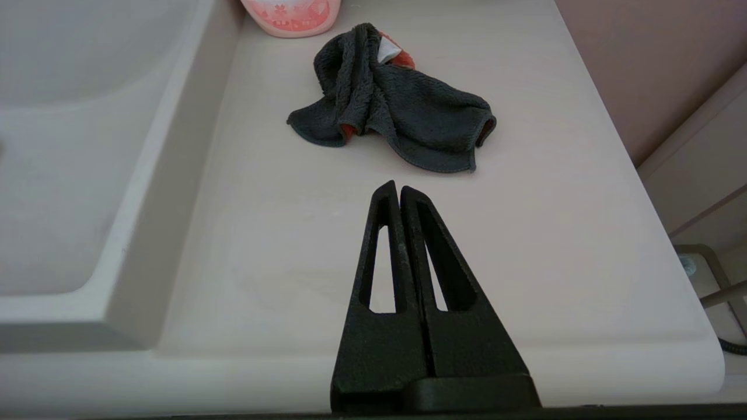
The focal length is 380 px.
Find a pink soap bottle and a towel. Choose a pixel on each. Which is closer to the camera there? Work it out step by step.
Pink soap bottle: pixel (289, 18), depth ≈ 36.5 cm
Towel: pixel (434, 120), depth ≈ 32.7 cm
Depths: 32.7 < 36.5
Closer to the camera: towel
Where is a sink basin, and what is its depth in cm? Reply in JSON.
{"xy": [115, 65], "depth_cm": 40.1}
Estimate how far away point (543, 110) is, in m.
0.36
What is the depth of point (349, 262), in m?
0.28
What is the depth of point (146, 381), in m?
0.24
